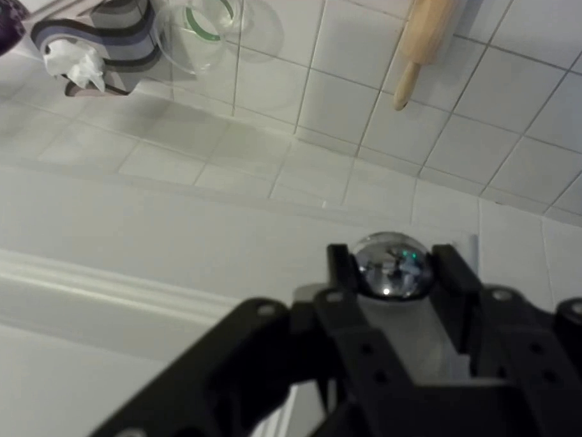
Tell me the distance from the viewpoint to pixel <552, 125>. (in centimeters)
67
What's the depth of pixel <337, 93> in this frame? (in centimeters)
73
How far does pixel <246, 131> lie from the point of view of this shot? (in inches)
32
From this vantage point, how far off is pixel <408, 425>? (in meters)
0.07
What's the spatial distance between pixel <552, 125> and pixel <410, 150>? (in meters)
0.21
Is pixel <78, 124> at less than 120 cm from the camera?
yes
